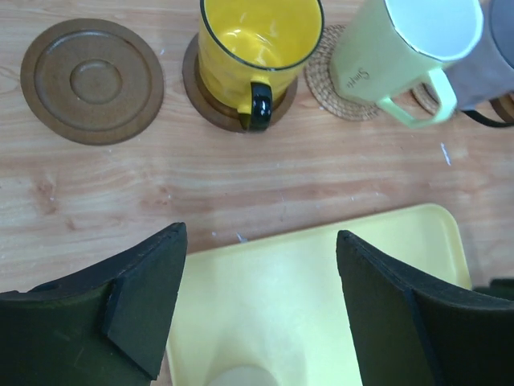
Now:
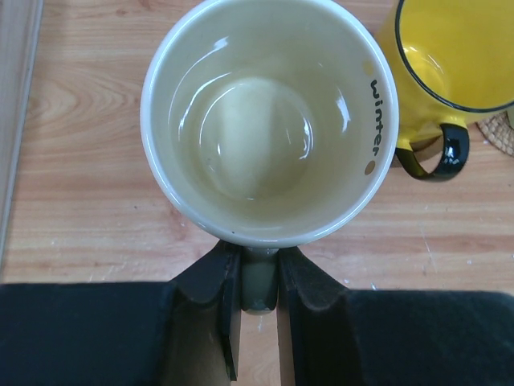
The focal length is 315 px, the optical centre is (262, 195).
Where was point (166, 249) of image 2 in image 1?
[36, 223]
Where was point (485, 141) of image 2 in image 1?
[321, 107]
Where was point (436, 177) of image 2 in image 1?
[255, 126]
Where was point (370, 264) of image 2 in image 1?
[234, 216]
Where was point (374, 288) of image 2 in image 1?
[240, 238]
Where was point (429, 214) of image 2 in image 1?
[280, 170]
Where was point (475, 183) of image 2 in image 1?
[316, 142]
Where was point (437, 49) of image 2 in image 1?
[266, 31]
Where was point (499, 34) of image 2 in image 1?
[295, 15]
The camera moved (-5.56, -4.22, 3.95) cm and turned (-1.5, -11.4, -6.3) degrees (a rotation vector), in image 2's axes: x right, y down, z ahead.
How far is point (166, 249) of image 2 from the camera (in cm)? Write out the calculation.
Match in image 1: (36, 223)
Lens distortion: small
Without the rotation = (36, 223) rotated by (1.5, 11.4, 6.3) degrees = (119, 193)
Parallax in y = 193 − 249 = -56 px
Pixels from centre = 193 − 195 = -2 px
Depth = (focal length × move down − pixels from centre × move ahead) / parallax = (315 × (-4.22) − (-2) × 3.95) / (-56) = (-1329.3 − (-7.9)) / (-56) = -1321.4 / (-56) = 23.6 cm
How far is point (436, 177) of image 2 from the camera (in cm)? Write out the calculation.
Match in image 1: (255, 126)
Lens distortion: small
Without the rotation = (255, 126) rotated by (1.5, 11.4, 6.3) degrees = (327, 119)
Parallax in x = 327 − 436 = -109 px
Pixels from centre = 327 − 262 = 65 px
Depth = (focal length × move right − pixels from centre × move ahead) / parallax = (315 × (-5.56) − 65 × 3.95) / (-109) = (-1751.4 − 256.75) / (-109) = -2008.15 / (-109) = 18.4 cm
